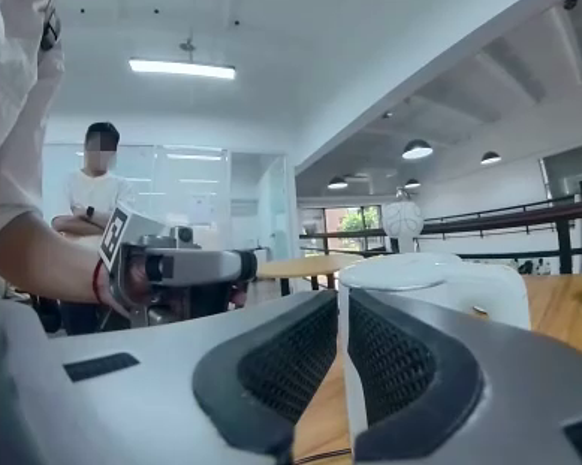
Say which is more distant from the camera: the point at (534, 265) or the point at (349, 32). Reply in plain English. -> The point at (534, 265) sits farther back.
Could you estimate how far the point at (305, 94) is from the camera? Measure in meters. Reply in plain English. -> 3.23 metres.
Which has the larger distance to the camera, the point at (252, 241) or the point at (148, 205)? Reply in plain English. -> The point at (252, 241), by depth.
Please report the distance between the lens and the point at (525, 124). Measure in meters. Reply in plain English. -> About 3.44 metres.
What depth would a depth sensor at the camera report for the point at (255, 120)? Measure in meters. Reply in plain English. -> Its depth is about 3.51 metres.
